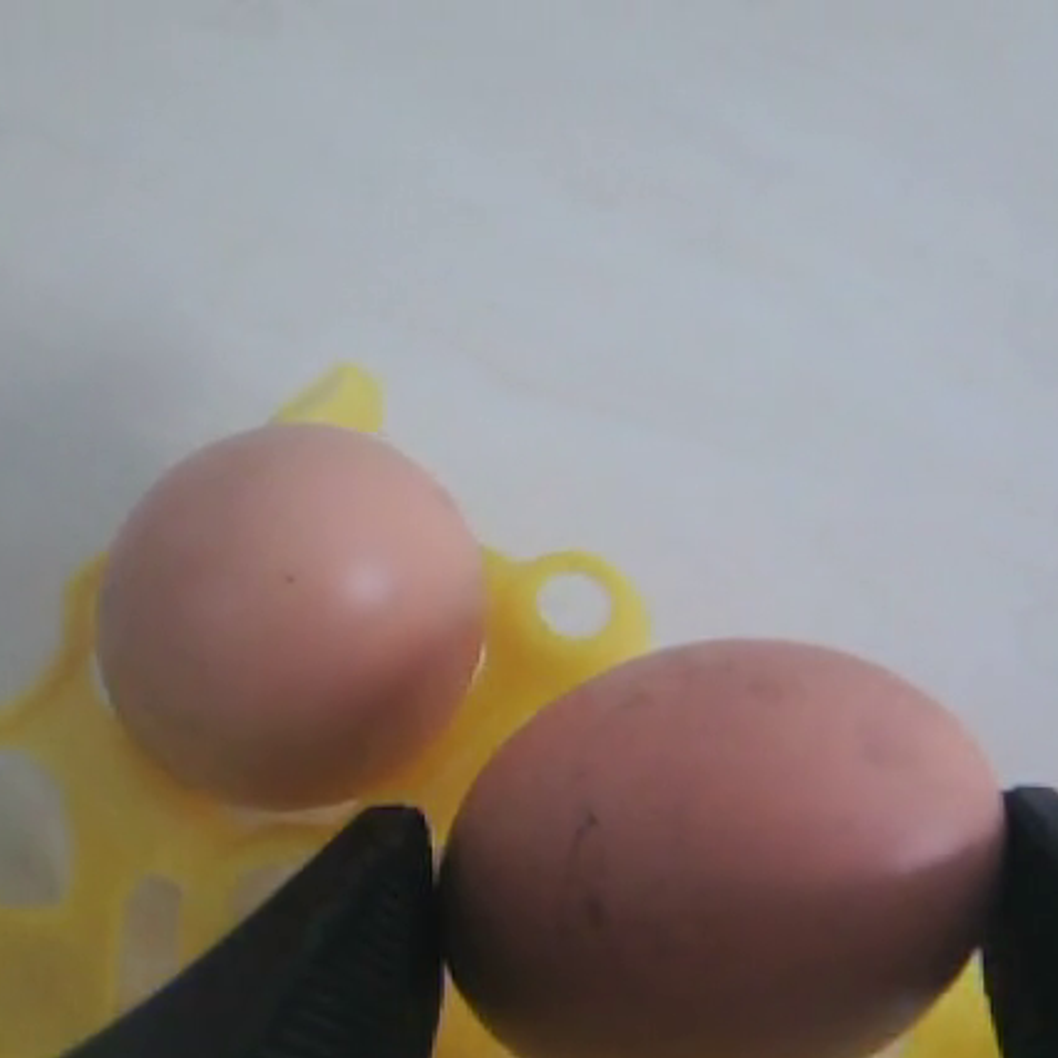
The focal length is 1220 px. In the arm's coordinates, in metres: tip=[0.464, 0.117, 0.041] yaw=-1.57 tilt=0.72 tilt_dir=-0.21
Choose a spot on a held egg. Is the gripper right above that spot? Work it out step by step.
Held egg: pixel (723, 858)
Spot straight below the gripper: (707, 892)
Gap right in the picture ≈ -0.004 m
Gap up in the picture ≈ 0.001 m
Picture right, in the arm's axes = (cos(yaw), sin(yaw)) = (cos(-1.57), sin(-1.57)) = (0.001, -1.000)
Picture up, in the arm's axes = (-sin(yaw), cos(yaw)) = (1.000, 0.001)
Move = gap right × picture right + gap up × picture up = -0.004 × (0.001, -1.000) + 0.001 × (1.000, 0.001) = (0.001, 0.004) m
New position = tip + move = (0.464, 0.117) + (0.001, 0.004) = (0.465, 0.121) m
Distance to move = √(0.001² + 0.004²) = 0.004 m
Lined up (within 0.02 m)? 0.004 < 0.02, so yes
